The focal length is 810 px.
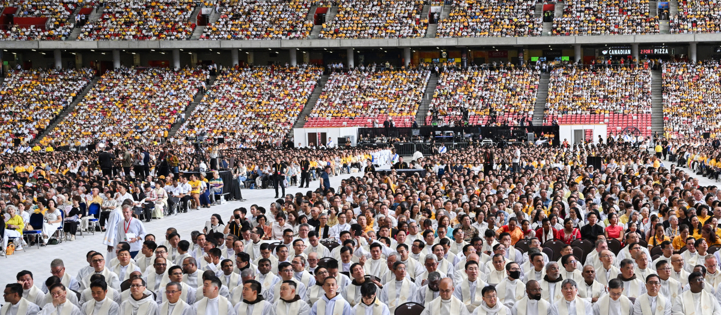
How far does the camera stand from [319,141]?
4706 cm

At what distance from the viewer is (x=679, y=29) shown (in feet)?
186

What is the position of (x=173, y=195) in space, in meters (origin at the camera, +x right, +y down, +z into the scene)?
(-5.01, 1.03, 21.67)

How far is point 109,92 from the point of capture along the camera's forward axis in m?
57.8

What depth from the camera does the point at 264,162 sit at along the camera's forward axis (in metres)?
29.8

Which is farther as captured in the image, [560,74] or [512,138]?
[560,74]

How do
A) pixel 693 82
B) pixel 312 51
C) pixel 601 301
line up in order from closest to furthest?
pixel 601 301
pixel 693 82
pixel 312 51

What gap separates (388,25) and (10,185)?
1635 inches

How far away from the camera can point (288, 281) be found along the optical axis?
8766mm

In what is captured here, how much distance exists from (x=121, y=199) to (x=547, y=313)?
478 inches

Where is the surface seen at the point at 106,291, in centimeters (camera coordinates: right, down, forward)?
(-283, 150, 898)

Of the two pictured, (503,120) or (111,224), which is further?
(503,120)

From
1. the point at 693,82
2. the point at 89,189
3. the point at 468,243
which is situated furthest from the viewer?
the point at 693,82

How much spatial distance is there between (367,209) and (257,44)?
47266 millimetres

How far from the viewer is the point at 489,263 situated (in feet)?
34.6

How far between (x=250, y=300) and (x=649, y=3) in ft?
187

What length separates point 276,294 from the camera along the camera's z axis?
30.9 feet

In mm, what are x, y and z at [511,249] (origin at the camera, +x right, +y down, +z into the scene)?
(2114, 1294, 11289)

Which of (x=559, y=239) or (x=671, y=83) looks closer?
(x=559, y=239)

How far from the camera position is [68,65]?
212ft

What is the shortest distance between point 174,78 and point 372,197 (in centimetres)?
4612

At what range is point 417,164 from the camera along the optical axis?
2828 centimetres

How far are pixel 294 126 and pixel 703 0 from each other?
31.7m
